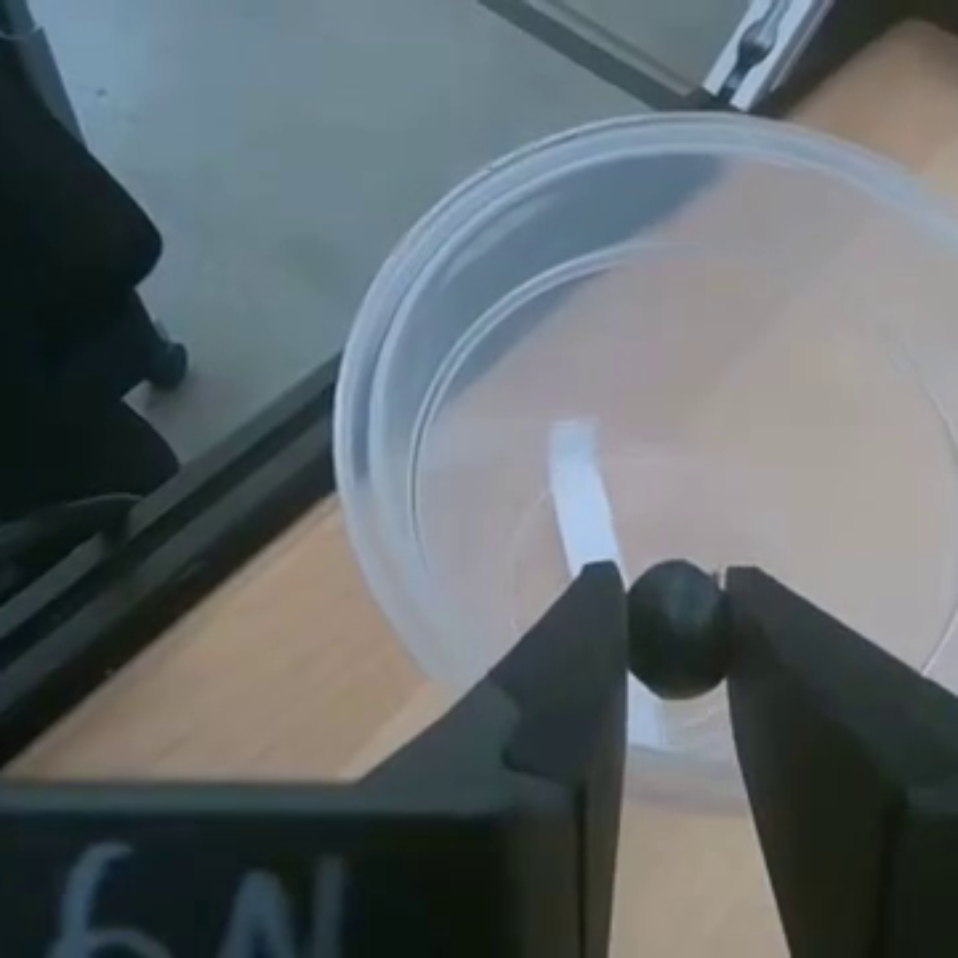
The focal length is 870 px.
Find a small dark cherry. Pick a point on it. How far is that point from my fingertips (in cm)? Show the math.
Where the fingertips would meet: pixel (661, 631), depth: about 10.9 cm
Small dark cherry: pixel (677, 618), depth: about 10.0 cm
Ahead = object depth - fingertip depth = 10.0 - 10.9 = -0.9 cm
Right of the fingertips: about 0.1 cm
Down from the fingertips: about -0.3 cm
Straight-line distance = sqrt(ahead^2 + right^2 + down^2) = sqrt((-0.9)^2 + 0.1^2 + (-0.3)^2) = 1.0 cm
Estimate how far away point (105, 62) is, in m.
1.29
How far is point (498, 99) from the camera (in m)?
1.35
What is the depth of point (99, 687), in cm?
18.3
